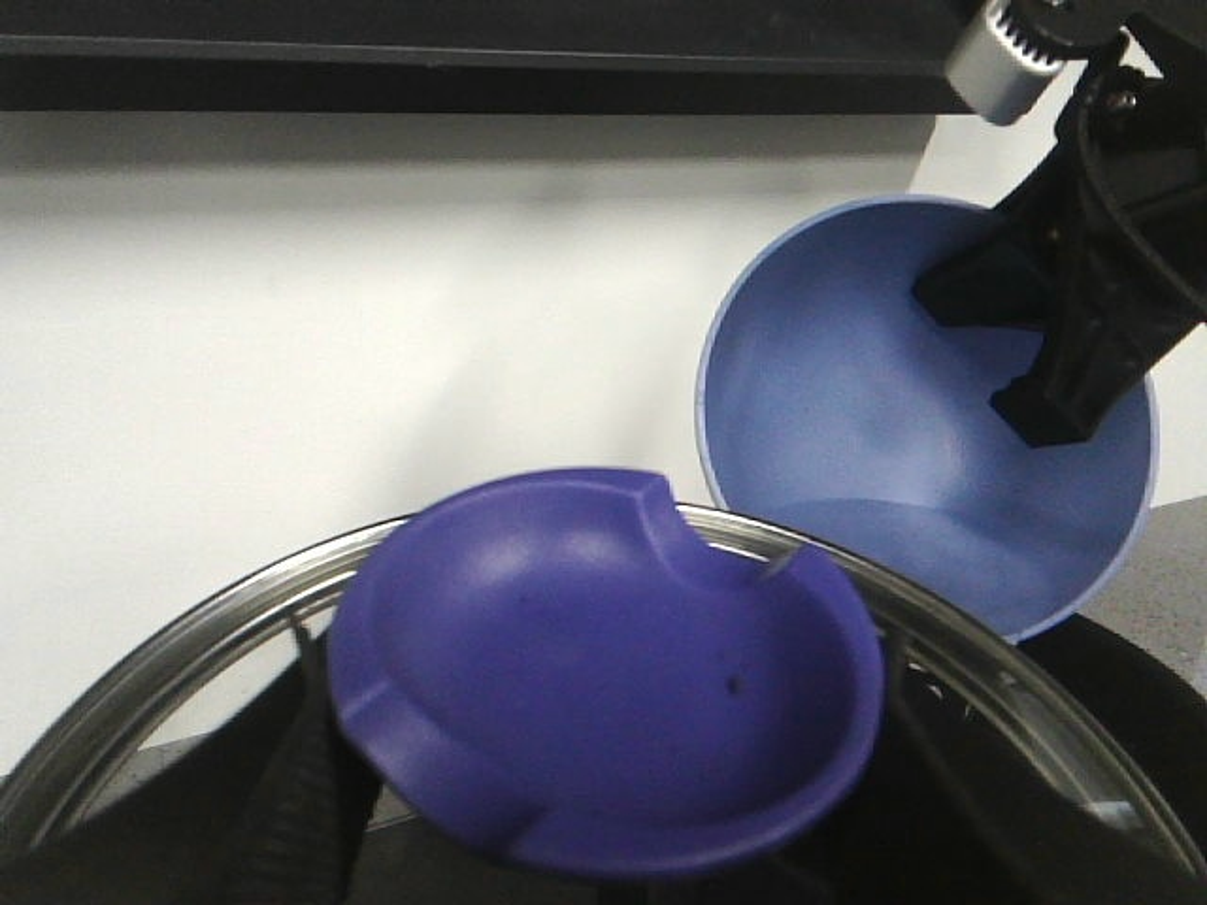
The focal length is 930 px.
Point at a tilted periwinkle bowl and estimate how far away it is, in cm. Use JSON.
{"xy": [849, 432], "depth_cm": 34.0}
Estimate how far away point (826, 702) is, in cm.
10.0
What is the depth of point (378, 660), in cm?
10.1
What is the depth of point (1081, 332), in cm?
25.1
